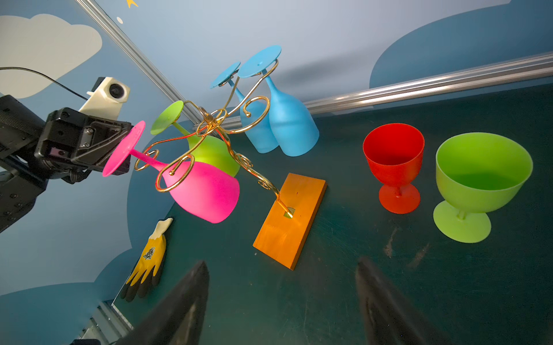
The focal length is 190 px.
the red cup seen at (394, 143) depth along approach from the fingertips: 26 centimetres.
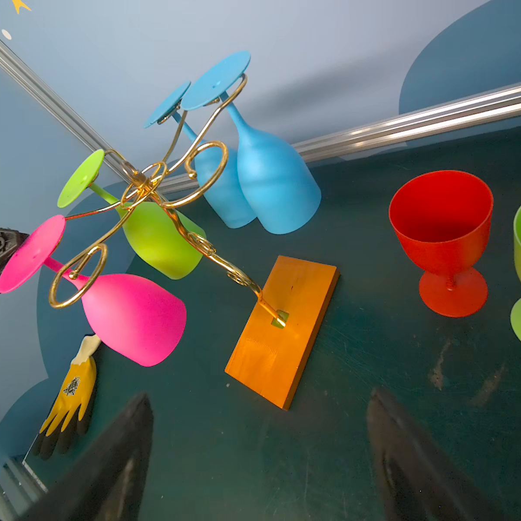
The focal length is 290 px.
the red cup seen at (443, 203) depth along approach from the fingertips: 24 centimetres.
